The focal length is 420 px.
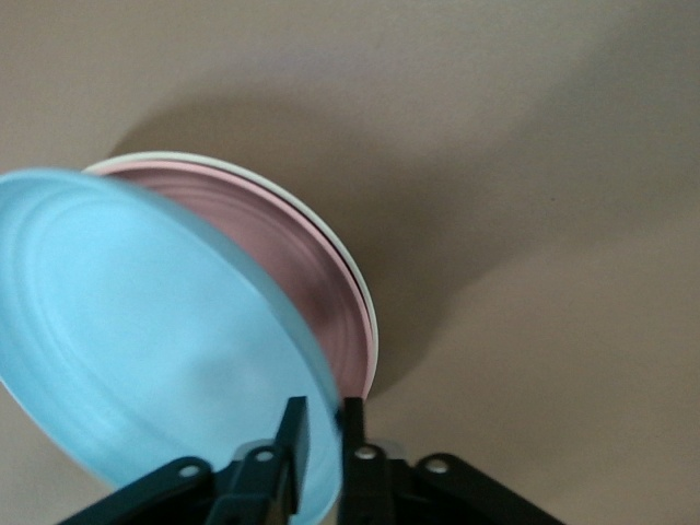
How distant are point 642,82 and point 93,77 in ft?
0.79

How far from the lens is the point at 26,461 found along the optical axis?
30.8 centimetres

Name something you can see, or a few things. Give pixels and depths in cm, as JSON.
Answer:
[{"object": "blue plate", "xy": [153, 339], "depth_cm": 18.5}, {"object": "pale pink plate", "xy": [300, 291], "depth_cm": 18.8}, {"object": "beige plate", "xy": [349, 261], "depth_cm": 17.6}]

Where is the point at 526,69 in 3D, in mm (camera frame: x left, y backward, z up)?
(-73, -176, 82)

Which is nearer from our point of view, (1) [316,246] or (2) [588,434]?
(1) [316,246]

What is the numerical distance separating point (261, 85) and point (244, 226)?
0.07 meters

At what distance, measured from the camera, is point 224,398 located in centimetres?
18.9

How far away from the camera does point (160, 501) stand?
0.10 meters

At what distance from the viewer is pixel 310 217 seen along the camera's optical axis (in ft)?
0.56

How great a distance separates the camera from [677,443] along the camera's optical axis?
0.779 feet

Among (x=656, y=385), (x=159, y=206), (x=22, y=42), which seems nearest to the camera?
(x=159, y=206)

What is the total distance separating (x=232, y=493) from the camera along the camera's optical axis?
0.312ft

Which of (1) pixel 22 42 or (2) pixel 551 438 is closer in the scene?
(1) pixel 22 42

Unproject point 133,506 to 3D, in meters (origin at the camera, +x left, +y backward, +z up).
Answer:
(0.050, -0.095, -0.055)

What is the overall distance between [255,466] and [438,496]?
4.8 centimetres

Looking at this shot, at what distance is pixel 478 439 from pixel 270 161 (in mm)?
198

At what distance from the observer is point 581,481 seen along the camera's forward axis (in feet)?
0.84

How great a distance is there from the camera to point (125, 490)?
0.332 feet
